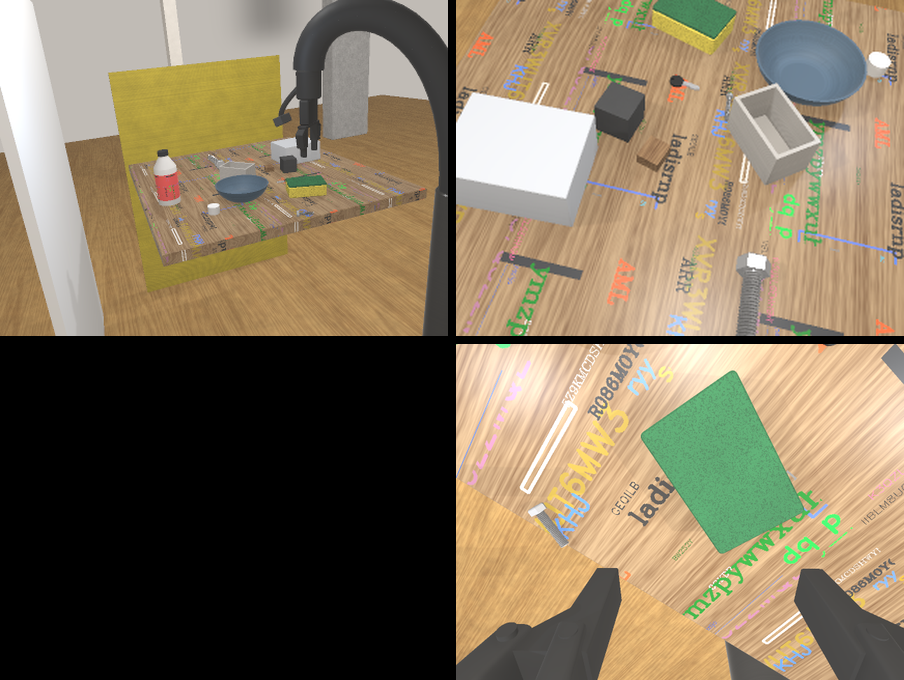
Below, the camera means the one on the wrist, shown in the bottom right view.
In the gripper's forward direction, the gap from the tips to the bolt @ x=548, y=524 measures 11 cm.
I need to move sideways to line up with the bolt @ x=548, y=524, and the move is 12 cm to the left.
